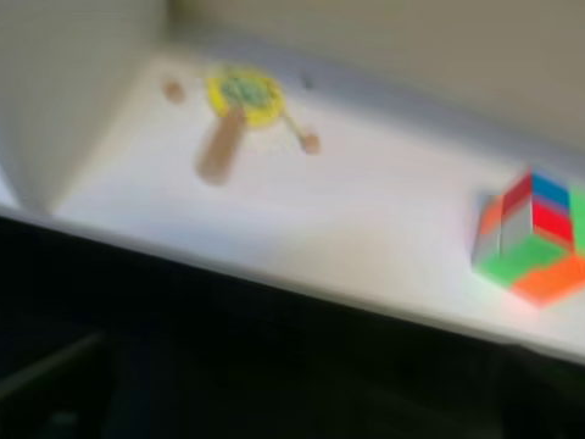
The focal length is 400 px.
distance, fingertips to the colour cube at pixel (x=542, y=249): 173 millimetres
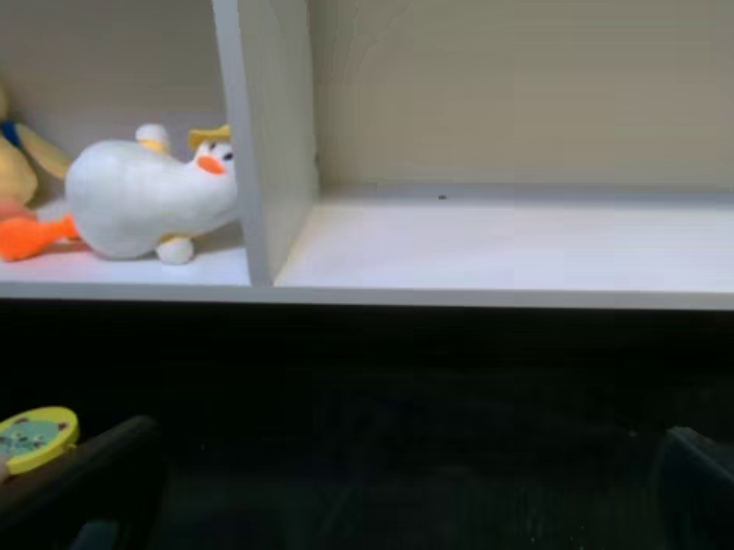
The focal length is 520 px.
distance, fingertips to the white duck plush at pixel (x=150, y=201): 262 millimetres
